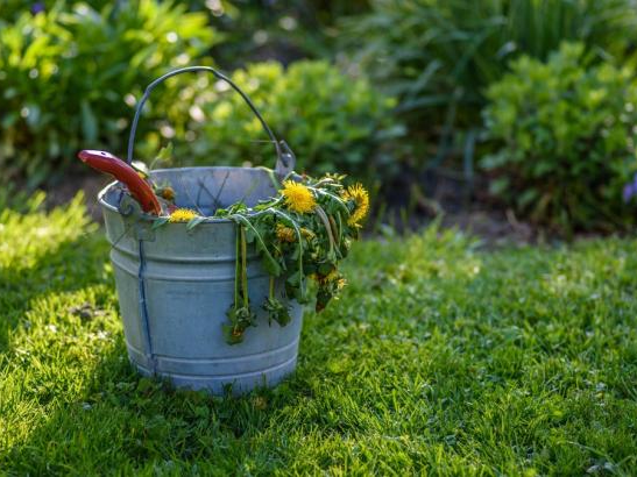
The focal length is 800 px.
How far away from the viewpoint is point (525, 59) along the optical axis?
400cm

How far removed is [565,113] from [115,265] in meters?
2.47

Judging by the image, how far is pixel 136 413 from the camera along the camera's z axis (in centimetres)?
206

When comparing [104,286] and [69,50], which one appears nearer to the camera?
[104,286]

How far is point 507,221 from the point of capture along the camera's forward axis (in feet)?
13.2

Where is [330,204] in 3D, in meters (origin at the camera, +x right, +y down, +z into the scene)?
(0.03, -0.09, 2.09)

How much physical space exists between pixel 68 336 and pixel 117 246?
0.48m

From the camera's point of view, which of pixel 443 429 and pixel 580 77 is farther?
pixel 580 77

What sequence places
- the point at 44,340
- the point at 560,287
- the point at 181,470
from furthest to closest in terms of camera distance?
the point at 560,287 → the point at 44,340 → the point at 181,470

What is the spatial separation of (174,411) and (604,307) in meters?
1.49

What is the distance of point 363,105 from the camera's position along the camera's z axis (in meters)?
4.03

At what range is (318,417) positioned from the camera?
83.8 inches

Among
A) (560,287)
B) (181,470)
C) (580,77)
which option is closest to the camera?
(181,470)

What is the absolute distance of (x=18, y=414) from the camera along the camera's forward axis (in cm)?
199

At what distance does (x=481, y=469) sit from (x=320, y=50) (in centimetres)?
410

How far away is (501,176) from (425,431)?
2457 millimetres

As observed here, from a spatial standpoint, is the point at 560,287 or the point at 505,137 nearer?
the point at 560,287

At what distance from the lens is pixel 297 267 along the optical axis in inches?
79.6

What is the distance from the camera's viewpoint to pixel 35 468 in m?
1.83

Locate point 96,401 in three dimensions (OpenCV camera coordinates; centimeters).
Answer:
(-59, 43, 210)

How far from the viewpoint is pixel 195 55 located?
452 cm

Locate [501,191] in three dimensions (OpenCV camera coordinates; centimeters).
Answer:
(93, -24, 410)

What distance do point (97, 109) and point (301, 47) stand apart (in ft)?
6.42
